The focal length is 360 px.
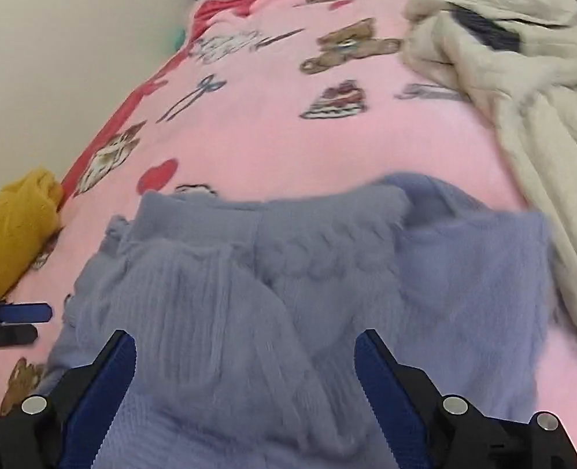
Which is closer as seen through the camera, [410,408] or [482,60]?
[410,408]

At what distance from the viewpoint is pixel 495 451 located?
5.9 centimetres

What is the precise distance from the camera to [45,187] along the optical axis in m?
0.625

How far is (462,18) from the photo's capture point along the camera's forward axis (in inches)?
14.39

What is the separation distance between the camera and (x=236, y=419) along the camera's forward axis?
0.228 meters

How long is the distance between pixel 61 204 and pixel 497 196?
0.841 m

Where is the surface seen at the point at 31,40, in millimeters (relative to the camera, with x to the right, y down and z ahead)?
(-834, -672, 835)

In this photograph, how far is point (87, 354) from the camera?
31.4 centimetres

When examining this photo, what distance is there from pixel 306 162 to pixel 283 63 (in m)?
0.358

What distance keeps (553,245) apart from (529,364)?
83mm

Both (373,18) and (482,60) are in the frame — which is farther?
(373,18)

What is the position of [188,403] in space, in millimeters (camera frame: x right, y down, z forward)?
(-72, 126, 237)

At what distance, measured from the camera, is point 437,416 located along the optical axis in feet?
0.232

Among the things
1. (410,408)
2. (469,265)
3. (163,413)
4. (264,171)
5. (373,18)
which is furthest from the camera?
(373,18)

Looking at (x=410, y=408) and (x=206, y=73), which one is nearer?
(x=410, y=408)

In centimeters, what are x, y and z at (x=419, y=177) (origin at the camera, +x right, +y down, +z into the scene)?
(11.9, -5.1, 30.5)

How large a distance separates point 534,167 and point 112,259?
1.486 ft

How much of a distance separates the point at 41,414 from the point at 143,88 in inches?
44.12

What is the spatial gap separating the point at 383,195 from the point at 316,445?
0.609 feet

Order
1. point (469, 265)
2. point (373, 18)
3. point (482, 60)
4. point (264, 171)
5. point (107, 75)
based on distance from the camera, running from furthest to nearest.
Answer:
point (107, 75) → point (373, 18) → point (264, 171) → point (482, 60) → point (469, 265)

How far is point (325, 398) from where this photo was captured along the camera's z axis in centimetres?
21.4

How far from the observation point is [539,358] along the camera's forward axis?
0.565ft

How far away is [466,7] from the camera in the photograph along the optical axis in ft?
1.210
